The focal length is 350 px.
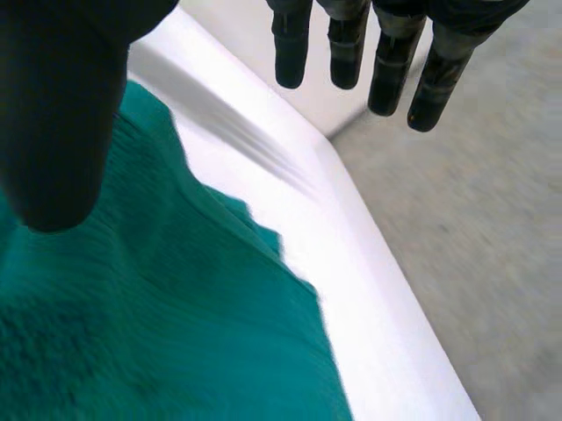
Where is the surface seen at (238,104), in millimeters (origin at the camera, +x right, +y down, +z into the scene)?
(-57, -148, 498)

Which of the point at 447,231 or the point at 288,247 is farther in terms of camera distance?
the point at 447,231

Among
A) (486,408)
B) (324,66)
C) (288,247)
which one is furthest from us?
(324,66)

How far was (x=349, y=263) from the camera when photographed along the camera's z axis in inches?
17.77

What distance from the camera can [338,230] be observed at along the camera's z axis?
496 mm

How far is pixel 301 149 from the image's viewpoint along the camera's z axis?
0.609 meters

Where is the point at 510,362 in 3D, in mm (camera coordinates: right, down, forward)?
(316, 211, 466)

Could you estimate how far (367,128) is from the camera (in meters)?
0.798

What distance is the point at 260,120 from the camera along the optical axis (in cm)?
53.2

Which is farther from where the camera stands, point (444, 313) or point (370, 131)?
point (370, 131)

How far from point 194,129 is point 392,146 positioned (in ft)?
1.682

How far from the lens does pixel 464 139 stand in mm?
631

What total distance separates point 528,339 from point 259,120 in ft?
1.596

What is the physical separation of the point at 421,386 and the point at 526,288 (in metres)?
0.232

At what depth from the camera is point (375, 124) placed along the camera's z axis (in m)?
0.787

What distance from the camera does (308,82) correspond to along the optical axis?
72.6 centimetres

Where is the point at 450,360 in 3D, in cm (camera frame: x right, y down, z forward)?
(25.7, 22.9, 51.2)

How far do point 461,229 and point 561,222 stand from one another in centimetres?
13.1

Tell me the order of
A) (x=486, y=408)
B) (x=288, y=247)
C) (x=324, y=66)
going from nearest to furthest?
(x=288, y=247)
(x=486, y=408)
(x=324, y=66)

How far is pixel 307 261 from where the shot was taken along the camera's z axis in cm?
36.3

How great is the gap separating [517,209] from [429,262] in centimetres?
15.6

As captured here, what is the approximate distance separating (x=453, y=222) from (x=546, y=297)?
6.66 inches

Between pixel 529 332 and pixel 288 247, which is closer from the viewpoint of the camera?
pixel 288 247
